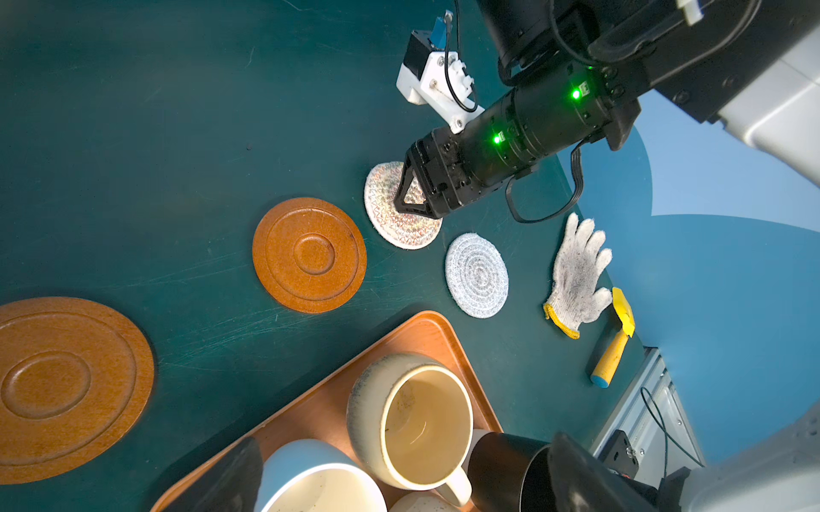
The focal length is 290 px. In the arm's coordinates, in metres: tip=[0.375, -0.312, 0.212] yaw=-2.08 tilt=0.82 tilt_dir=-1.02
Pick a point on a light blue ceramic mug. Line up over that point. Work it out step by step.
Light blue ceramic mug: at (303, 468)
Going straight down, the gripper lands at: (302, 385)
Error right in the image ≈ -0.013 m
Error up in the image ≈ -0.034 m
Image right, in the arm's axes = (cos(yaw), sin(yaw)) = (cos(-2.08), sin(-2.08)) = (-0.487, -0.873)
Image up, in the arm's axes = (-sin(yaw), cos(yaw)) = (0.873, -0.487)
Move = error right · image right + error up · image up = -0.013 · (-0.487, -0.873) + (-0.034) · (0.873, -0.487) = (-0.023, 0.028) m
Goal = tip + move = (0.375, -0.312) + (-0.023, 0.028) = (0.352, -0.284) m
Distance to move = √((-0.023)² + 0.028²) = 0.036 m
Lined up already (within 0.02 m)? 0.036 ≥ 0.02, so no
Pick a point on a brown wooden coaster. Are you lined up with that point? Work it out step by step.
Brown wooden coaster: at (75, 353)
Going straight down, the gripper lands at: (302, 385)
Error right in the image ≈ -0.153 m
Error up in the image ≈ 0.029 m
Image right, in the arm's axes = (cos(yaw), sin(yaw)) = (cos(-2.08), sin(-2.08)) = (-0.487, -0.873)
Image up, in the arm's axes = (-sin(yaw), cos(yaw)) = (0.873, -0.487)
Move = error right · image right + error up · image up = -0.153 · (-0.487, -0.873) + 0.029 · (0.873, -0.487) = (0.100, 0.119) m
Goal = tip + move = (0.375, -0.312) + (0.100, 0.119) = (0.475, -0.193) m
Distance to move = √(0.100² + 0.119²) = 0.155 m
Lined up (within 0.02 m)? 0.155 ≥ 0.02, so no
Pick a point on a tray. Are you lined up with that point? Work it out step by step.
Tray: at (311, 418)
Going straight down, the gripper lands at: (302, 385)
Error right in the image ≈ 0.010 m
Error up in the image ≈ -0.028 m
Image right, in the arm's axes = (cos(yaw), sin(yaw)) = (cos(-2.08), sin(-2.08)) = (-0.487, -0.873)
Image up, in the arm's axes = (-sin(yaw), cos(yaw)) = (0.873, -0.487)
Move = error right · image right + error up · image up = 0.010 · (-0.487, -0.873) + (-0.028) · (0.873, -0.487) = (-0.029, 0.005) m
Goal = tip + move = (0.375, -0.312) + (-0.029, 0.005) = (0.346, -0.307) m
Distance to move = √((-0.029)² + 0.005²) = 0.029 m
Lined up (within 0.02 m)? 0.029 ≥ 0.02, so no
